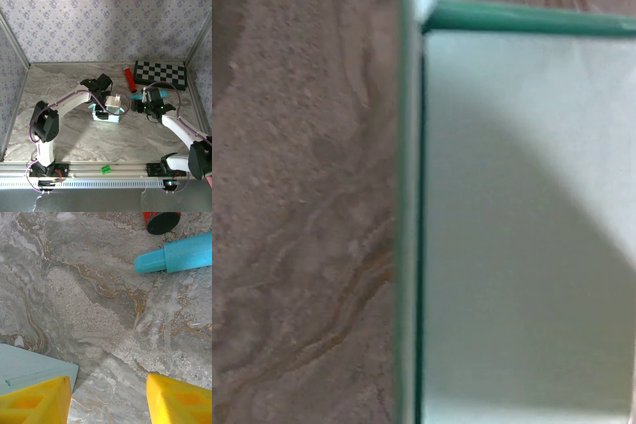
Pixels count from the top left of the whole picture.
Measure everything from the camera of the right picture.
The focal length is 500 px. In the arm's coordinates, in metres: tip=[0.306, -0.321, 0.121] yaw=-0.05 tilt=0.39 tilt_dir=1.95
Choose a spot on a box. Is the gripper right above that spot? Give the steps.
Box: at (533, 238)
Where the gripper would land: (445, 386)
Offset right in the picture: about 0.016 m
Offset up in the picture: about 0.030 m
Picture right, in the arm's axes = (cos(yaw), sin(yaw)) = (cos(-0.05), sin(-0.05)) = (0.999, -0.050)
Picture up, in the arm's axes = (-sin(yaw), cos(yaw)) = (0.050, 0.999)
Move = offset right * picture right + offset up * picture up = 0.016 * (0.999, -0.050) + 0.030 * (0.050, 0.999) = (0.017, 0.029) m
Target = tip + move = (0.306, -0.321) + (0.017, 0.029) = (0.323, -0.292) m
Distance to move = sqrt(0.017^2 + 0.029^2) = 0.034 m
Lined up (within 0.02 m)? 0.034 >= 0.02, so no
